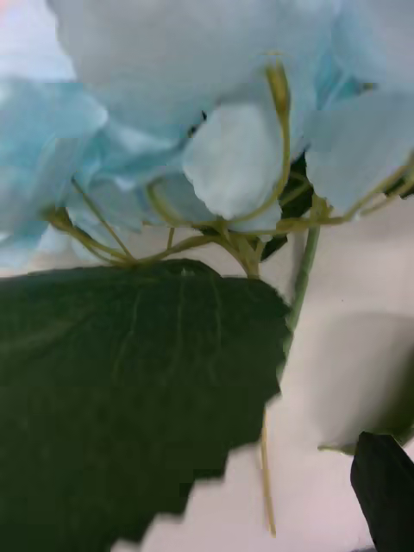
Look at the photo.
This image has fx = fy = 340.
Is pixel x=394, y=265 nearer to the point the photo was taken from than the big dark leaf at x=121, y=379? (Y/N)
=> N.
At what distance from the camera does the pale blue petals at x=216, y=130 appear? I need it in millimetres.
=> 69 millimetres.
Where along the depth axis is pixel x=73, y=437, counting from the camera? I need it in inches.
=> 2.1 inches.
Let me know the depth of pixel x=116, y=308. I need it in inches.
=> 3.1 inches.
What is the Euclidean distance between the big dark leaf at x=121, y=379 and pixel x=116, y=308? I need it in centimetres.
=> 2.2 centimetres.
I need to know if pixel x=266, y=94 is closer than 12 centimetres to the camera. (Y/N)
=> Y.
